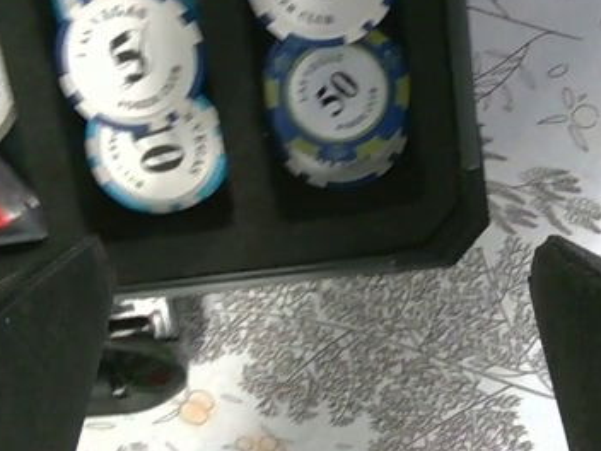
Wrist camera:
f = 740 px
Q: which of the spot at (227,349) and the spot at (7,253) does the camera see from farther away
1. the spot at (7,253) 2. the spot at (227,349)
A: 2. the spot at (227,349)
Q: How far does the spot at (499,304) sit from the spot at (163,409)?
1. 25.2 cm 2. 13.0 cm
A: 2. 13.0 cm
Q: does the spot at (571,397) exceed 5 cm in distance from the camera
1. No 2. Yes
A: 2. Yes
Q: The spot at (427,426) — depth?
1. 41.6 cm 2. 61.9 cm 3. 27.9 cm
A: 3. 27.9 cm
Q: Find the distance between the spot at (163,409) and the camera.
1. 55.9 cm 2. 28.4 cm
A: 2. 28.4 cm
